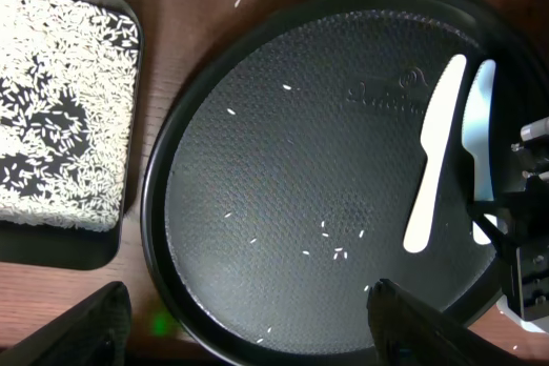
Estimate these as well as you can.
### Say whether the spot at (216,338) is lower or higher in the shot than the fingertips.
Lower.

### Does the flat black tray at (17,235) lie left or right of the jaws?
Left.

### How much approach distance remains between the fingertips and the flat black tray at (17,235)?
0.141 m.

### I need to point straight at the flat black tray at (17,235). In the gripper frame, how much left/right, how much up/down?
Left: 0.177 m, down: 0.081 m.

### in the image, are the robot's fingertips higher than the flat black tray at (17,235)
No.

